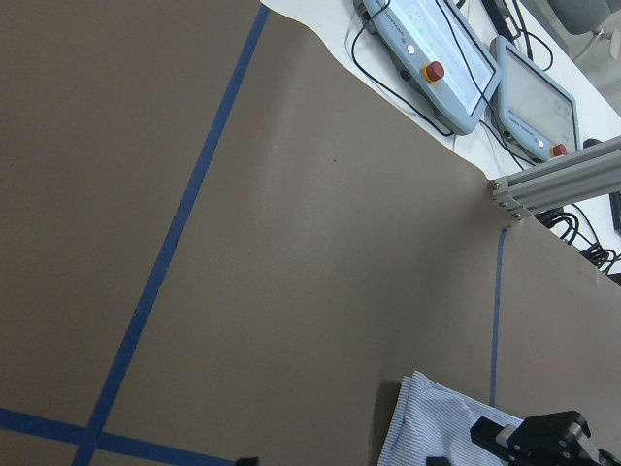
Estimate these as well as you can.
Point column 237, row 100 — depth? Round it. Depth: 0.40 meters.
Distance of point column 322, row 38 from the lens? Round it. I'd say 0.64 meters.
Distance from camera to point column 234, row 271 minus distance to point column 92, row 363: what is it? Round it. I'd say 0.07 meters.
Which one is deeper in the image, point column 123, row 450 or point column 358, row 86? Point column 358, row 86, I'd say.
What's the camera depth reading for point column 43, row 412? Round it. I'd estimate 0.26 meters.
Report the point-to-point distance between point column 234, row 271 and point column 123, row 450. Round it. Around 0.14 meters.
Find the distance between point column 92, row 363 and point column 322, row 38. Round it. The distance is about 0.53 meters.
